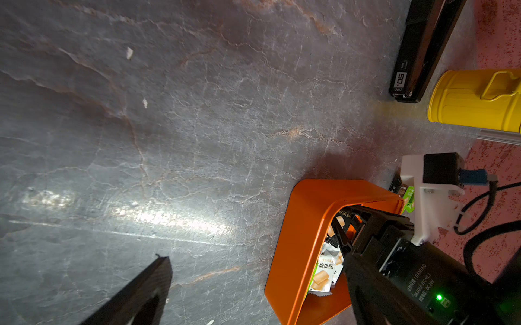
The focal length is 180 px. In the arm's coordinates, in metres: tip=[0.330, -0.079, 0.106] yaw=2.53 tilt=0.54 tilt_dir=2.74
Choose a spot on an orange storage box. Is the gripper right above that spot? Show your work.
Orange storage box: at (319, 198)
Going straight down, the gripper lands at: (207, 186)
Gap right in the picture ≈ 0.112 m
Gap up in the picture ≈ -0.028 m
Picture right, in the arm's axes = (cos(yaw), sin(yaw)) = (cos(2.53), sin(2.53)) = (-0.819, 0.574)
Picture up, in the arm's axes = (-sin(yaw), cos(yaw)) = (-0.574, -0.819)
Move = gap right · picture right + gap up · picture up = 0.112 · (-0.819, 0.574) + (-0.028) · (-0.574, -0.819) = (-0.076, 0.087) m
Goal = tip + move = (0.330, -0.079) + (-0.076, 0.087) = (0.254, 0.008) m
Distance to move = √((-0.076)² + 0.087²) = 0.116 m
Lined up (within 0.02 m)? 0.116 ≥ 0.02, so no
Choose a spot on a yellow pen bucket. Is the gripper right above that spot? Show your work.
Yellow pen bucket: at (475, 98)
Going straight down, the gripper lands at: (207, 186)
Gap right in the picture ≈ 0.420 m
Gap up in the picture ≈ 0.065 m
Picture right, in the arm's axes = (cos(yaw), sin(yaw)) = (cos(2.53), sin(2.53)) = (-0.819, 0.574)
Picture up, in the arm's axes = (-sin(yaw), cos(yaw)) = (-0.574, -0.819)
Move = gap right · picture right + gap up · picture up = 0.420 · (-0.819, 0.574) + 0.065 · (-0.574, -0.819) = (-0.381, 0.188) m
Goal = tip + move = (0.330, -0.079) + (-0.381, 0.188) = (-0.051, 0.109) m
Distance to move = √((-0.381)² + 0.188²) = 0.425 m
Lined up (within 0.02 m)? 0.425 ≥ 0.02, so no
